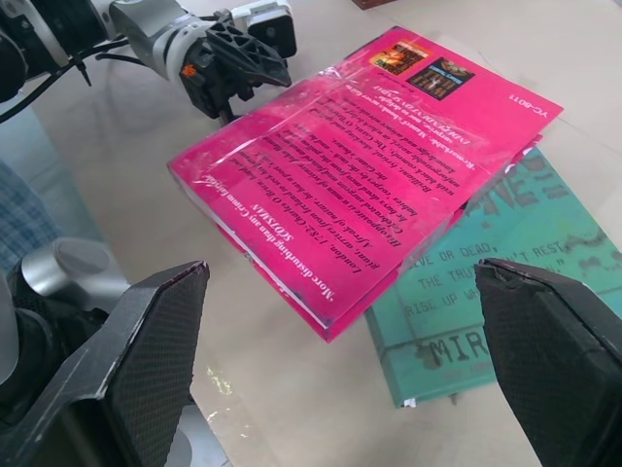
Report the depth value at the surface at <219, 91>. Use centimetres. Number only.
Answer: 29.0
I need to know if the surface at <243, 140> is closer than 13 cm to the camera.
Answer: no
Compute the depth of the surface at <318, 140> in camera coordinates. Use centimetres. Number only.
Answer: 25.4
How far does the camera sit from the surface at <241, 62> in centimetres? Number only.
Answer: 25.3
How far apart are the surface at <356, 253> and the surface at <219, 91> in real space, point to point in centimetres? Number only.
Answer: 17.1
Is the separation between the surface at <366, 370> and the camera under 13 cm?
Answer: no
What distance is the surface at <217, 177> from the camera at in centimetres? Number only.
Answer: 24.2
From this vantage point, how far off is the surface at <356, 253> in centimetres? Number only.
Answer: 21.0
